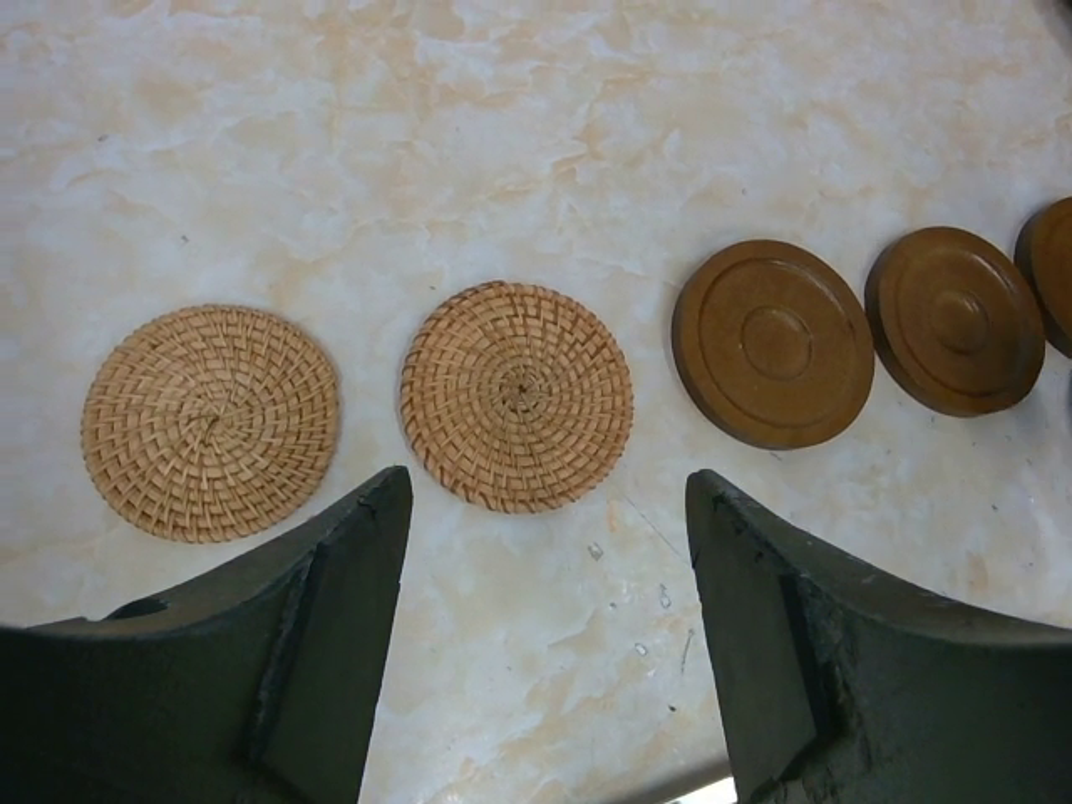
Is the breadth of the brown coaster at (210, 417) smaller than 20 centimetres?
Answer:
yes
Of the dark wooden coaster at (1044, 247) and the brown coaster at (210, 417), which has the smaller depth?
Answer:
the brown coaster
